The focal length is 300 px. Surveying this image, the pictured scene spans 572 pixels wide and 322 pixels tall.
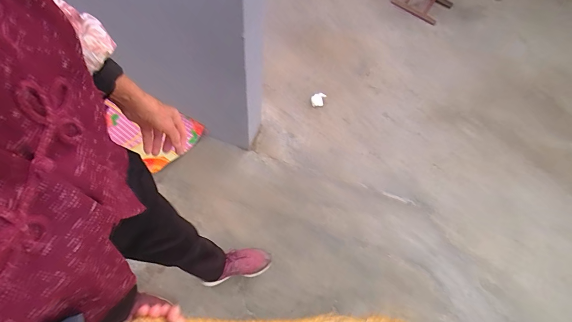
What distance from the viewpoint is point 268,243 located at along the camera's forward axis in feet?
3.711

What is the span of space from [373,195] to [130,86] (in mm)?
1045

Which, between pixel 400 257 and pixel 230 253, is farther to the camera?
pixel 400 257

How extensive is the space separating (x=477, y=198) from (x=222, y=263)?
3.515 feet

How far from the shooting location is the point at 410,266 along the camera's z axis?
3.673 ft

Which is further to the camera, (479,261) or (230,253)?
(479,261)

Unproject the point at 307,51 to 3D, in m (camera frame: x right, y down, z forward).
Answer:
(0.124, -0.622, 1.690)

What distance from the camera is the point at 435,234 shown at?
1.184 m

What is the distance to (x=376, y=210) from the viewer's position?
1.218 meters

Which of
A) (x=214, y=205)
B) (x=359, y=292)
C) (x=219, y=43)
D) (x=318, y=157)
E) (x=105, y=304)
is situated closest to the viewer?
(x=105, y=304)

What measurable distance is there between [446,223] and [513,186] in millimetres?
376

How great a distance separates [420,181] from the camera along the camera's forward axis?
4.255 feet

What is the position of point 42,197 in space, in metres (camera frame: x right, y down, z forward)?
(-0.152, 0.023, 0.188)

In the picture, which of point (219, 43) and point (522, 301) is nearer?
point (219, 43)

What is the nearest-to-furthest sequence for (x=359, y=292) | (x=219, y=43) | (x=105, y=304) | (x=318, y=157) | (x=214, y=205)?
1. (x=105, y=304)
2. (x=219, y=43)
3. (x=359, y=292)
4. (x=214, y=205)
5. (x=318, y=157)

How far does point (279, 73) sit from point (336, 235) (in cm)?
88.6

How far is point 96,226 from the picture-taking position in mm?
221

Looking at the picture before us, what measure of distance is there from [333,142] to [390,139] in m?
0.275

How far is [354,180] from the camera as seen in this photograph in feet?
4.232

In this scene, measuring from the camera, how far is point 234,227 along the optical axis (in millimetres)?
1156

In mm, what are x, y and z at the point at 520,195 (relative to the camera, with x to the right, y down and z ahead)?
(1003, 147, 1270)

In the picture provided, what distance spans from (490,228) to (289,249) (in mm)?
823

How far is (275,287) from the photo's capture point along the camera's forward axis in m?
1.051
